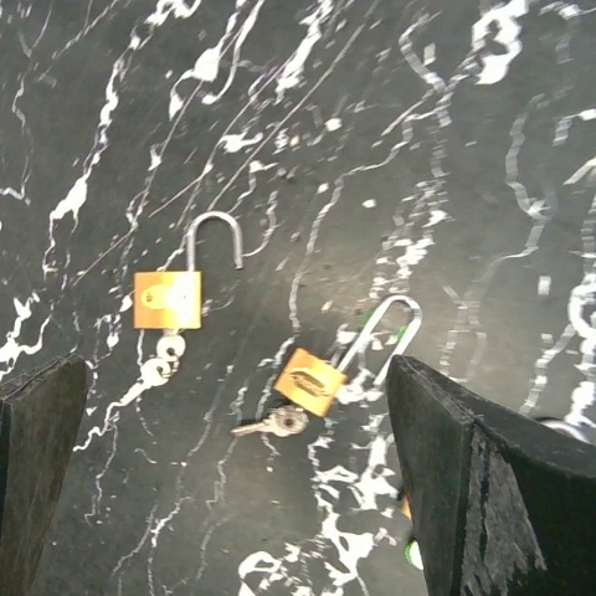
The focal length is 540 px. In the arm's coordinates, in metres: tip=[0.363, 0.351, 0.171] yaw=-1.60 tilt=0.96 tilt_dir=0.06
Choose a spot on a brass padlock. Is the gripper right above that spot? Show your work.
Brass padlock: pixel (309, 381)
Where the gripper would land: (278, 358)
Offset right in the picture ≈ 0.017 m
Offset up in the picture ≈ -0.012 m
Picture right, in the arm's axes = (cos(yaw), sin(yaw)) = (cos(-1.60), sin(-1.60)) = (-0.029, -1.000)
Picture up, in the arm's axes = (-sin(yaw), cos(yaw)) = (1.000, -0.029)
Move = offset right * picture right + offset up * picture up = 0.017 * (-0.029, -1.000) + (-0.012) * (1.000, -0.029) = (-0.012, -0.017) m
New position = tip + move = (0.363, 0.351) + (-0.012, -0.017) = (0.351, 0.334) m
Distance to move = sqrt((-0.012)^2 + (-0.017)^2) = 0.021 m
Lined up (within 0.02 m)? 0.021 >= 0.02, so no
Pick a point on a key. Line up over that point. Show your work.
Key: pixel (284, 422)
Where the gripper would land: (278, 358)
Offset right in the picture ≈ 0.004 m
Offset up in the picture ≈ -0.035 m
Picture right, in the arm's axes = (cos(yaw), sin(yaw)) = (cos(-1.60), sin(-1.60)) = (-0.029, -1.000)
Picture up, in the arm's axes = (-sin(yaw), cos(yaw)) = (1.000, -0.029)
Move = offset right * picture right + offset up * picture up = 0.004 * (-0.029, -1.000) + (-0.035) * (1.000, -0.029) = (-0.035, -0.003) m
New position = tip + move = (0.363, 0.351) + (-0.035, -0.003) = (0.328, 0.348) m
Distance to move = sqrt((-0.035)^2 + (-0.003)^2) = 0.035 m
Lined up already (within 0.02 m)? 0.035 >= 0.02, so no
